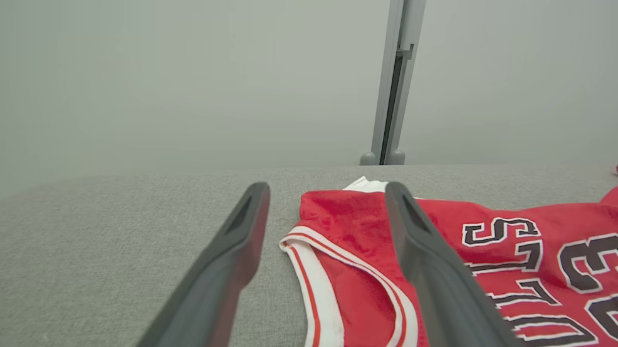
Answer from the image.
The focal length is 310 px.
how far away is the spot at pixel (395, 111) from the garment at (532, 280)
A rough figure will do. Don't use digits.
Fifty-eight centimetres.
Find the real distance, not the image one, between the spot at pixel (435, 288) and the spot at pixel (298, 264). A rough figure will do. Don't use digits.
Nineteen centimetres.
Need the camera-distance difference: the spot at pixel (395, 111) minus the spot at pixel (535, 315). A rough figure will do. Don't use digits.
Fifty-five centimetres.
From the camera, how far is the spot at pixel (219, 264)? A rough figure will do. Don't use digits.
Seven centimetres.
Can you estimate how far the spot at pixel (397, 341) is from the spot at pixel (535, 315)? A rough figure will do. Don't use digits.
Eleven centimetres.
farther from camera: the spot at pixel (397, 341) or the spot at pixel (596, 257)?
The spot at pixel (596, 257).
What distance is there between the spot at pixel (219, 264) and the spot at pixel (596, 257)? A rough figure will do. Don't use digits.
Thirty-one centimetres.
